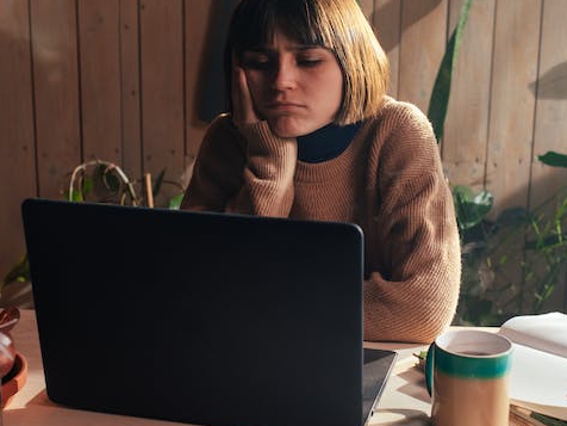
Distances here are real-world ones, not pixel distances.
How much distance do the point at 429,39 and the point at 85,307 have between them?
1.95 metres

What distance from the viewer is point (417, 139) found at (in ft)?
5.22

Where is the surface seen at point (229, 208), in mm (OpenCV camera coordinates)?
(-100, -9, 1775)

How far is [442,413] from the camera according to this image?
115 centimetres

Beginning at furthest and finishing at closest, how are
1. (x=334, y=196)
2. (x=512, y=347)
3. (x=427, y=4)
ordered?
(x=427, y=4), (x=334, y=196), (x=512, y=347)

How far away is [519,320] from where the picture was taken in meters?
1.41

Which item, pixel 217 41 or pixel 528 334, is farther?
pixel 217 41

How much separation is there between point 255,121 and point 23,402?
23.4 inches

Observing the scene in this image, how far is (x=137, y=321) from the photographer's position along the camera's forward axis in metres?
1.14

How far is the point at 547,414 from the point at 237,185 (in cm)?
79

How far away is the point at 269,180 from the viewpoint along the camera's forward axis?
1.60 meters

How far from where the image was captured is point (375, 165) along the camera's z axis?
1.61 meters

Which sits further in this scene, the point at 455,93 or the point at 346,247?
the point at 455,93

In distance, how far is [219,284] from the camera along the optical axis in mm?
1086

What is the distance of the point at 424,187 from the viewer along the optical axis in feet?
5.09

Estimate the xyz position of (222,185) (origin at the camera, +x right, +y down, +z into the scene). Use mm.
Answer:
(-114, -51, 1784)

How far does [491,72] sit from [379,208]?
1.41 m

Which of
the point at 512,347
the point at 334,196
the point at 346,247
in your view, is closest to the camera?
the point at 346,247

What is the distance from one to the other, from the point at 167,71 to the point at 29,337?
5.30ft

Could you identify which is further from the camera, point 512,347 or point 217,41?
point 217,41

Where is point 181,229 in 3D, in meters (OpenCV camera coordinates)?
(-0.11, 0.02, 1.08)

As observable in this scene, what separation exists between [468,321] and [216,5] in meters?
1.21

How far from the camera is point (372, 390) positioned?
1251mm
